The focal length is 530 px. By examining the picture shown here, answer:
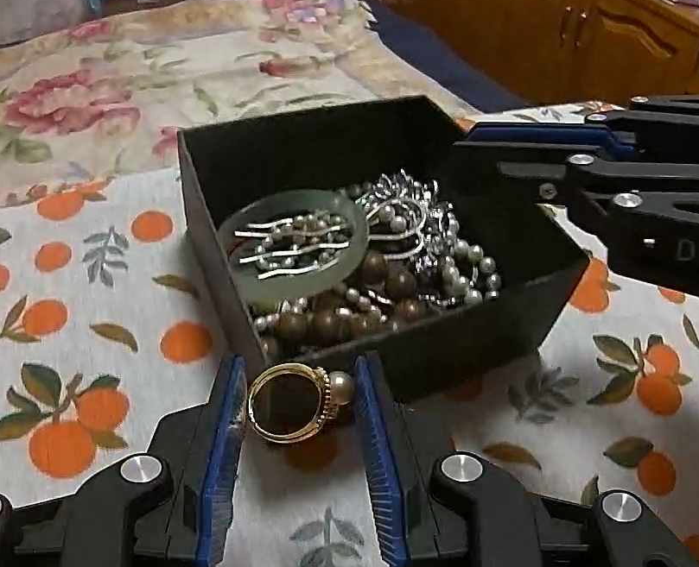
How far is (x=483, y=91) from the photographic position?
1.030 metres

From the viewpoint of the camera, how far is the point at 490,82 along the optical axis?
3.518 ft

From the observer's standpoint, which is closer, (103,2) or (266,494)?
(266,494)

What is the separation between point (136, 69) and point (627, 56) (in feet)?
4.018

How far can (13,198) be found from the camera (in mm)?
588

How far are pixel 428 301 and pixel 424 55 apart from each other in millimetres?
1059

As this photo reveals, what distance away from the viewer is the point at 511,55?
1546 millimetres

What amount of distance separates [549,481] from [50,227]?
26.1cm

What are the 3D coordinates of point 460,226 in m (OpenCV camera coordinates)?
(0.055, -0.027, 0.258)

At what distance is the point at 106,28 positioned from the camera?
1.060m

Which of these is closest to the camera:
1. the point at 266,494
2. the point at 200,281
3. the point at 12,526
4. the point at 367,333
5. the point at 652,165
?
the point at 12,526

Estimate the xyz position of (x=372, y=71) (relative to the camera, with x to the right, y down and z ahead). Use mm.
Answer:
(54, -439, 1044)

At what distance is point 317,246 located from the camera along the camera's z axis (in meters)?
0.233

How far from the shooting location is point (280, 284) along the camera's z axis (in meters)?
0.209

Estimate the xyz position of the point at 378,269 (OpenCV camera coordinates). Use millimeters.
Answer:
(12, -6, 223)

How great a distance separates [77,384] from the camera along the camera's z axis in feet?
0.622

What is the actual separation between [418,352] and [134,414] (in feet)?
0.353

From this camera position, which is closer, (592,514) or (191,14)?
(592,514)

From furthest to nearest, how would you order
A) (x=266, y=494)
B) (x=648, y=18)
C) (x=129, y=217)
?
(x=648, y=18), (x=129, y=217), (x=266, y=494)

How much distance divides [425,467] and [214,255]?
0.122 m

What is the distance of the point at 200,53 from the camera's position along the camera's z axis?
3.420 ft

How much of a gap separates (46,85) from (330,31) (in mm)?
678
